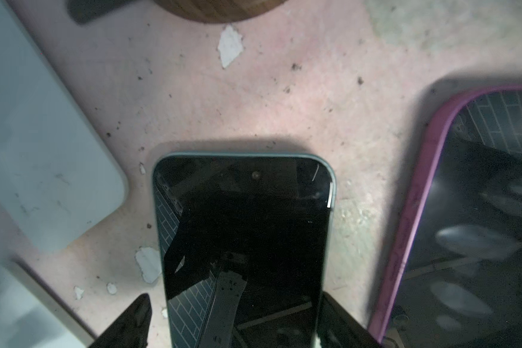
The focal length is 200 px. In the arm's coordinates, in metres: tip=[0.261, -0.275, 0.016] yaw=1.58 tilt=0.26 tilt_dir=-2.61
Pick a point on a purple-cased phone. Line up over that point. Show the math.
Purple-cased phone: pixel (463, 222)
Spot straight below the gripper: (232, 295)
Error right in the picture ≈ 0.080 m
Error up in the picture ≈ 0.043 m
Picture right, in the arm's axes = (cos(yaw), sin(yaw)) = (cos(1.58), sin(1.58)) = (-0.009, 1.000)
Picture up, in the arm's axes = (-sin(yaw), cos(yaw)) = (-1.000, -0.009)
Move = error right × picture right + error up × picture up = 0.080 × (-0.009, 1.000) + 0.043 × (-1.000, -0.009) = (-0.044, 0.080) m
Target = tip + move = (0.261, -0.275) + (-0.044, 0.080) = (0.217, -0.195) m
Distance to move = √((-0.044)² + 0.080²) = 0.091 m
Lined up to begin with (within 0.02 m)? 0.091 ≥ 0.02, so no
